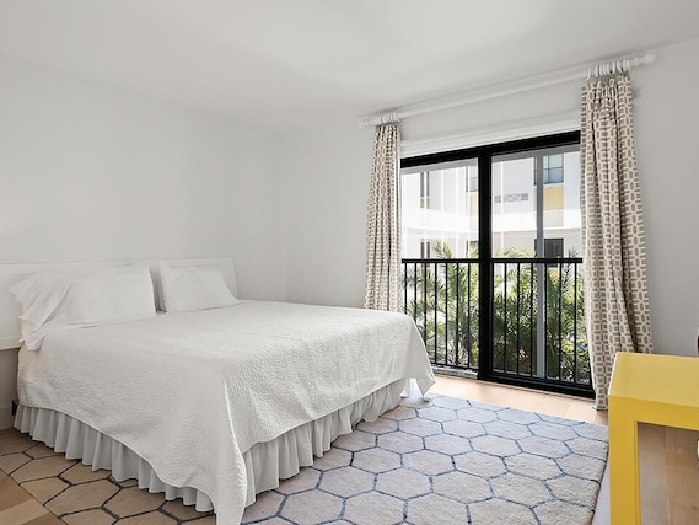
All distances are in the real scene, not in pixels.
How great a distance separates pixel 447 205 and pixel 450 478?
2.87 metres

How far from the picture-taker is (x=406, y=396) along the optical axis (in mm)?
3284

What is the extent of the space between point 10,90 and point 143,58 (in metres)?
0.87

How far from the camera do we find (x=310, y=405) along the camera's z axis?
2176mm

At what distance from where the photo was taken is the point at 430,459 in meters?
2.30

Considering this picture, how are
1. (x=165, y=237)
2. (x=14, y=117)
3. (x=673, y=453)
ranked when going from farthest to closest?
1. (x=165, y=237)
2. (x=14, y=117)
3. (x=673, y=453)

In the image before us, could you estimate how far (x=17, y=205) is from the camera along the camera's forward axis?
287cm

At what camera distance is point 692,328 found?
9.29ft

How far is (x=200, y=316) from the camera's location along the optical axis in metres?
3.07

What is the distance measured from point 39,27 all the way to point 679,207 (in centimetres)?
404

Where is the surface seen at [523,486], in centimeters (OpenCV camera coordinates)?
(80, 102, 202)

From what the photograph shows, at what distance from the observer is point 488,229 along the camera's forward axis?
3725 mm

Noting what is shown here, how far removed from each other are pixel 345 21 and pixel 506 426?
103 inches

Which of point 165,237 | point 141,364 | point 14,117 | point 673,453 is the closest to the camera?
point 141,364

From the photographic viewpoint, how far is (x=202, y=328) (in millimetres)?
2553

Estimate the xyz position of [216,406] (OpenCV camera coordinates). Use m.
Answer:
(-0.51, 0.56, 1.70)

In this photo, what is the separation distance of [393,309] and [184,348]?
7.29 ft

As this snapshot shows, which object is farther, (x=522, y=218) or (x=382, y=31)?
(x=522, y=218)

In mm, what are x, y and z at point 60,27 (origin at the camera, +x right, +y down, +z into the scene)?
(-1649, -1340, 2502)

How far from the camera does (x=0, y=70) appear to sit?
281cm

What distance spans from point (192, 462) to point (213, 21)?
7.51ft

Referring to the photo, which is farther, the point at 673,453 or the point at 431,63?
the point at 431,63

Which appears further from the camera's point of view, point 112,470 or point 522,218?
point 522,218
